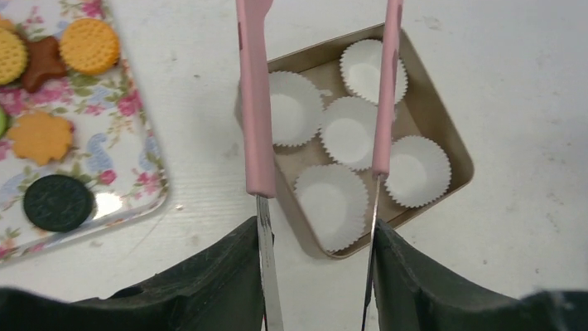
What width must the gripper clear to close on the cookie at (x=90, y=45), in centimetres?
about 4.9 cm
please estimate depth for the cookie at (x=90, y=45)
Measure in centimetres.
about 30.4 cm
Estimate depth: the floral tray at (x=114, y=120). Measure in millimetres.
about 316 mm
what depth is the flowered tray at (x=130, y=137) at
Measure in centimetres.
about 31.8 cm
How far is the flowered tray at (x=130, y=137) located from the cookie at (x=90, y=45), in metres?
about 0.083 m
